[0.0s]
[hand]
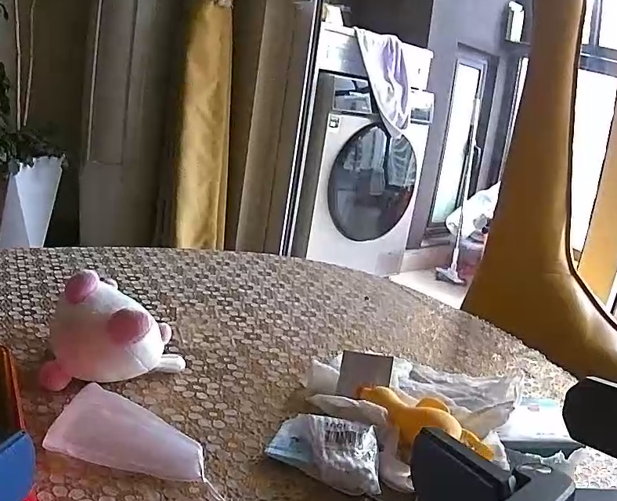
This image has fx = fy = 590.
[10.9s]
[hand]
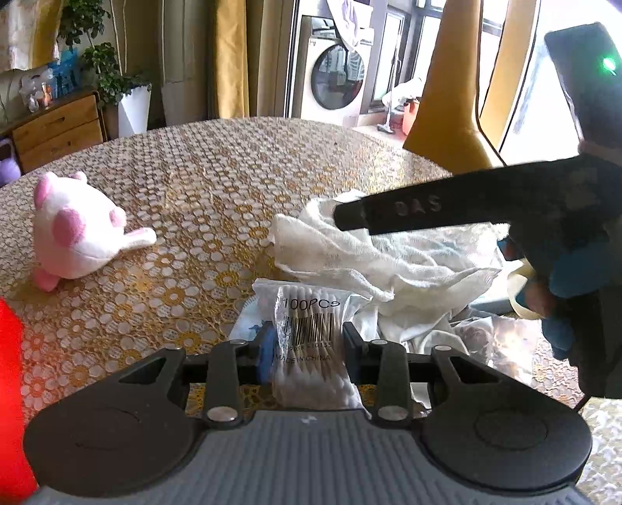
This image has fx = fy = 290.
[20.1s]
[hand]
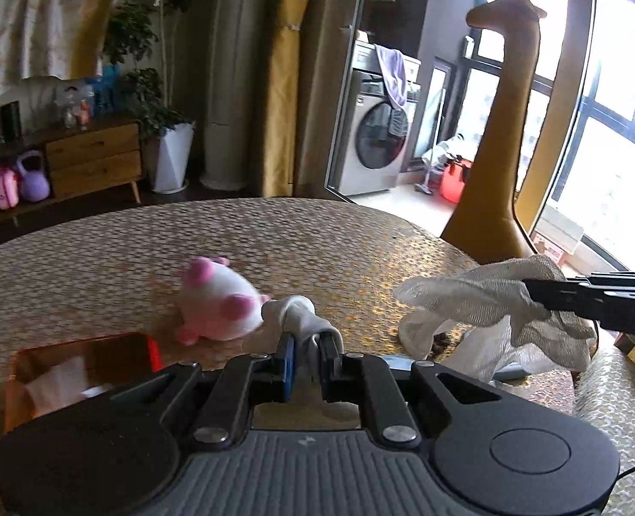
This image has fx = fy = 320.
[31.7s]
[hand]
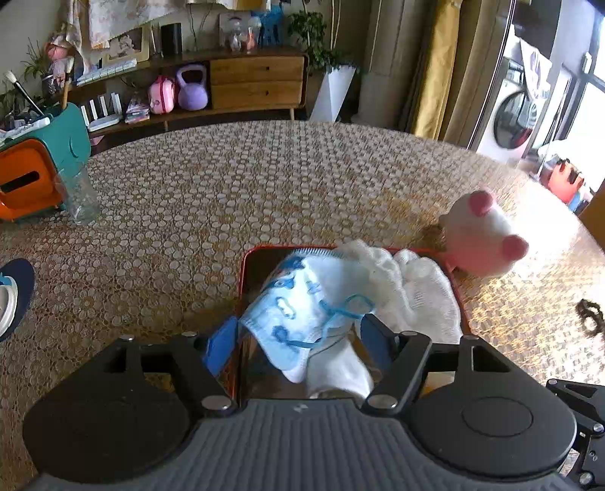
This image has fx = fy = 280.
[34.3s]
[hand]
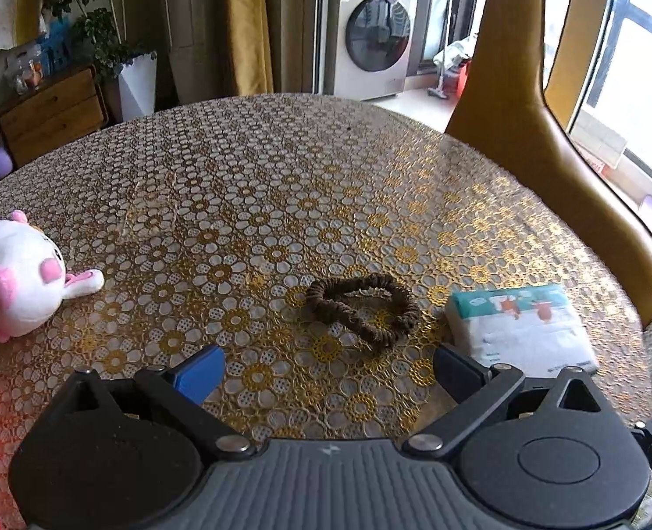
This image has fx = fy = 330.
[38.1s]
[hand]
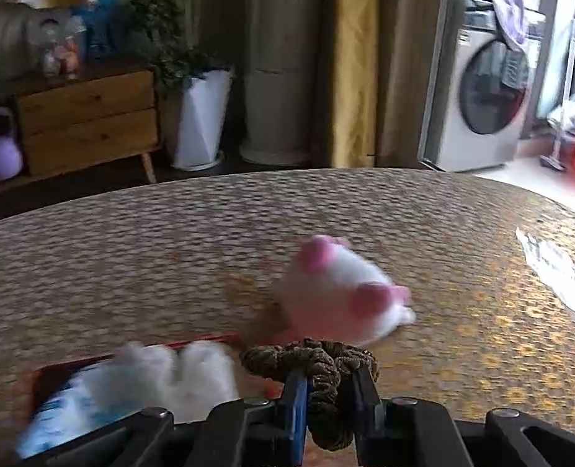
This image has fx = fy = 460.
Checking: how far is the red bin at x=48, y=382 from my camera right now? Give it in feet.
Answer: From the viewpoint of this photo, the red bin at x=48, y=382 is 1.0 ft away.
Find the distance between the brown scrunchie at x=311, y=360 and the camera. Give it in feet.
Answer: The camera's distance to the brown scrunchie at x=311, y=360 comes out to 0.5 ft.
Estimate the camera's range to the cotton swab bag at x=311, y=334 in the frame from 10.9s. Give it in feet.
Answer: The depth of the cotton swab bag at x=311, y=334 in the frame from 10.9s is 0.5 ft.
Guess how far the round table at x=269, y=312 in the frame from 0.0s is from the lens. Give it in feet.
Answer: In camera coordinates, the round table at x=269, y=312 in the frame from 0.0s has a depth of 2.4 ft.
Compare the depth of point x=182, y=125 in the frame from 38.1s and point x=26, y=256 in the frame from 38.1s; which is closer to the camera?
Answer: Of point x=26, y=256 in the frame from 38.1s and point x=182, y=125 in the frame from 38.1s, the one nearer the lens is point x=26, y=256 in the frame from 38.1s.
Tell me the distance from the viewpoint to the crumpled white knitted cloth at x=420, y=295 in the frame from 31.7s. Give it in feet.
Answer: By my estimate, the crumpled white knitted cloth at x=420, y=295 in the frame from 31.7s is 0.6 ft from the camera.
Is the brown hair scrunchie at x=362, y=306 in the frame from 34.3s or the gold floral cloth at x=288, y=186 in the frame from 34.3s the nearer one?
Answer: Checking the brown hair scrunchie at x=362, y=306 in the frame from 34.3s against the gold floral cloth at x=288, y=186 in the frame from 34.3s, the one with less depth is the brown hair scrunchie.
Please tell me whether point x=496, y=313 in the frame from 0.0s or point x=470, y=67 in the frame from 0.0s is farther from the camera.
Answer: Ranking point x=496, y=313 in the frame from 0.0s and point x=470, y=67 in the frame from 0.0s by depth, the farther comes out as point x=470, y=67 in the frame from 0.0s.
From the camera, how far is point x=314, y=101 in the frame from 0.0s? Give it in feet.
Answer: The depth of point x=314, y=101 in the frame from 0.0s is 6.4 ft.
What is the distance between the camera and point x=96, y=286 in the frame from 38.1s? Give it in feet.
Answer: The estimated depth of point x=96, y=286 in the frame from 38.1s from the camera is 1.6 ft.
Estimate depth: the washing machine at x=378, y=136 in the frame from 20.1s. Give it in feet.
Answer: The distance between the lens and the washing machine at x=378, y=136 in the frame from 20.1s is 6.3 ft.
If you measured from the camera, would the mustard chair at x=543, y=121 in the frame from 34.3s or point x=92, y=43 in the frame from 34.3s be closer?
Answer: Depth-wise, of the mustard chair at x=543, y=121 in the frame from 34.3s and point x=92, y=43 in the frame from 34.3s, the nearer is the mustard chair at x=543, y=121 in the frame from 34.3s.
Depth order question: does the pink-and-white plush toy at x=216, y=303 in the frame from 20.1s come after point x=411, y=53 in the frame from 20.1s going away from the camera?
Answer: No
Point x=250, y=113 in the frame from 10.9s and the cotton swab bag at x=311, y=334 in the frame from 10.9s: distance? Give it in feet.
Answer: The segment joining point x=250, y=113 in the frame from 10.9s and the cotton swab bag at x=311, y=334 in the frame from 10.9s has a length of 5.3 ft.
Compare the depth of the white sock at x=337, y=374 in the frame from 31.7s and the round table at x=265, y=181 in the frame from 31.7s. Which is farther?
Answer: Between the white sock at x=337, y=374 in the frame from 31.7s and the round table at x=265, y=181 in the frame from 31.7s, the more distant from the lens is the round table.
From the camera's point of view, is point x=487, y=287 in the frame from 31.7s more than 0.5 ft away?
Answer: Yes
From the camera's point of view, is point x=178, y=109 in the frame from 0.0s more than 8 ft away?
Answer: No
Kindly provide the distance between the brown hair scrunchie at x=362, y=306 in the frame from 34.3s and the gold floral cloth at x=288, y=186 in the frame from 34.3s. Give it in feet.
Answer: The distance from the brown hair scrunchie at x=362, y=306 in the frame from 34.3s to the gold floral cloth at x=288, y=186 in the frame from 34.3s is 0.5 ft.
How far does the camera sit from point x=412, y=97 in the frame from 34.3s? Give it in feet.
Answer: Relative to the camera, point x=412, y=97 in the frame from 34.3s sits at a depth of 6.2 ft.
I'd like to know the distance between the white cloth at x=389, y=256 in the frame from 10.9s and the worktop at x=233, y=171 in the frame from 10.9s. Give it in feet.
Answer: The estimated distance from the worktop at x=233, y=171 in the frame from 10.9s to the white cloth at x=389, y=256 in the frame from 10.9s is 0.8 ft.
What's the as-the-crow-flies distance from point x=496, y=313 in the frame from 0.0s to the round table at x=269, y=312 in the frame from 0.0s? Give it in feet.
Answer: The straight-line distance between point x=496, y=313 in the frame from 0.0s and the round table at x=269, y=312 in the frame from 0.0s is 1.8 ft.
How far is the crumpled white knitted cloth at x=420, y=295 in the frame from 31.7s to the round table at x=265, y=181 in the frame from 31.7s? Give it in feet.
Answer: The vector from the crumpled white knitted cloth at x=420, y=295 in the frame from 31.7s to the round table at x=265, y=181 in the frame from 31.7s has a length of 0.9 ft.
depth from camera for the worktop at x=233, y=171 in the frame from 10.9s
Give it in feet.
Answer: The scene depth at the worktop at x=233, y=171 in the frame from 10.9s is 1.2 ft.
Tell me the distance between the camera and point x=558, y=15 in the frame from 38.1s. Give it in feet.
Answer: From the lens, point x=558, y=15 in the frame from 38.1s is about 6.6 ft away.
